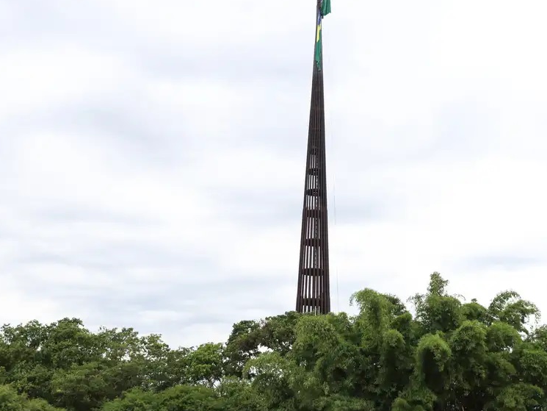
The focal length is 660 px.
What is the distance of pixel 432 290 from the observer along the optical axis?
89.9 ft

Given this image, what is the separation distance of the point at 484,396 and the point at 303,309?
74.5ft

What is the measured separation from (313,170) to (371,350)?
25.8 metres

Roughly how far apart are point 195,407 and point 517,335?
15942 mm

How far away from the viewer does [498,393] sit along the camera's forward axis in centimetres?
2410

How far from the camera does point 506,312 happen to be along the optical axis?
27.2 meters

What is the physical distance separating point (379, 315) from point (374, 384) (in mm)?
2906

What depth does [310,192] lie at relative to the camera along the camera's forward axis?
50824 mm

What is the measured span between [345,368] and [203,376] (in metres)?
17.0

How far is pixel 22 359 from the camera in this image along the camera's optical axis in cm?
3951

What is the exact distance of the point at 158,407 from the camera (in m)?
32.4

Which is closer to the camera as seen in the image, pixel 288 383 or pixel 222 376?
pixel 288 383

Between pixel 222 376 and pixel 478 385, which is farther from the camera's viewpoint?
pixel 222 376

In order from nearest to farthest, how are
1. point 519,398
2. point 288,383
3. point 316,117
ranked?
point 519,398
point 288,383
point 316,117

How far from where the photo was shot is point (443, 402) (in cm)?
2522

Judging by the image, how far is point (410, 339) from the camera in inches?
1027

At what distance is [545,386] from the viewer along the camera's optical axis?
975 inches

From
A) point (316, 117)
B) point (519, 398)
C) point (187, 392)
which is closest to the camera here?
point (519, 398)

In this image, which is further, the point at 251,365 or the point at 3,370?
the point at 3,370

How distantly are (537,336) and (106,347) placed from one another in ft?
84.8

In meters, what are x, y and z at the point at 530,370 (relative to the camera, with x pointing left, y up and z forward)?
(-9.88, -6.33, 24.63)

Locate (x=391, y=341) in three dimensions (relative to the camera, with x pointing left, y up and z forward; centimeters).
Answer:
(-450, -517, 2467)

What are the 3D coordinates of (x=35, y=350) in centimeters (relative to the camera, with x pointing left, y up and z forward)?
(1422, -869, 4011)
